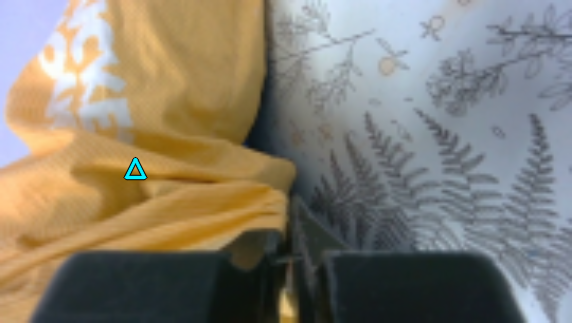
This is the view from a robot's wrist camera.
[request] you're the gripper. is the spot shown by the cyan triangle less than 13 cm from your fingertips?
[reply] Yes.
